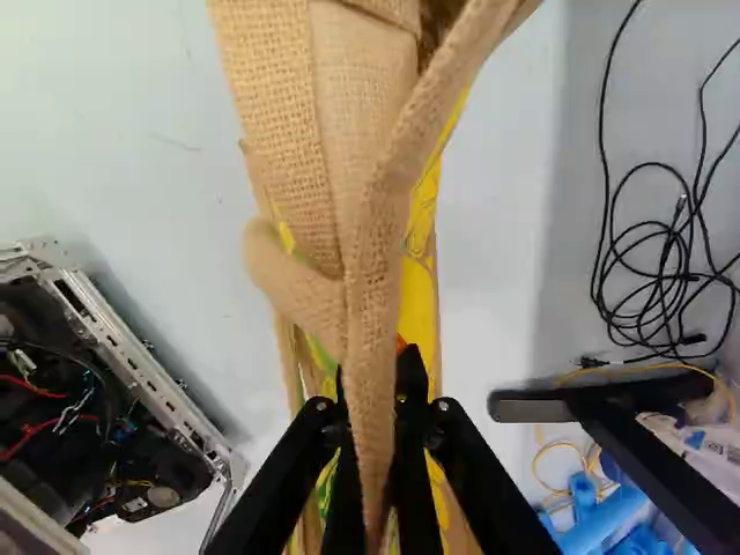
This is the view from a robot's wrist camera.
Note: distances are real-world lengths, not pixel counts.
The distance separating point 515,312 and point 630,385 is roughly 366 mm.
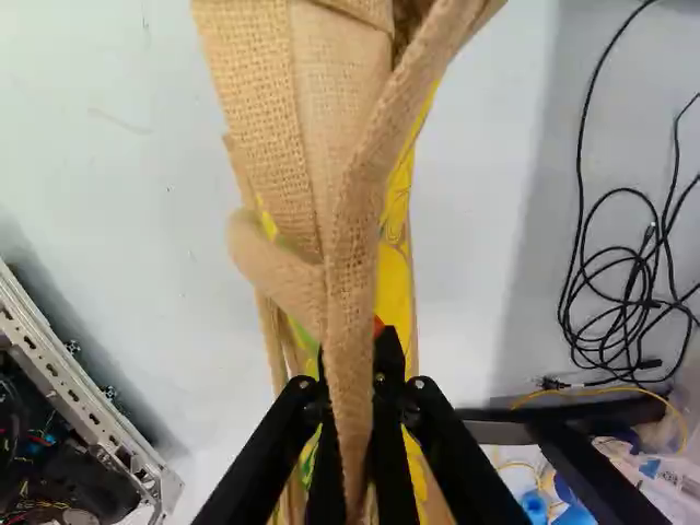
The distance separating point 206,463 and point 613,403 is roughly 968 mm.
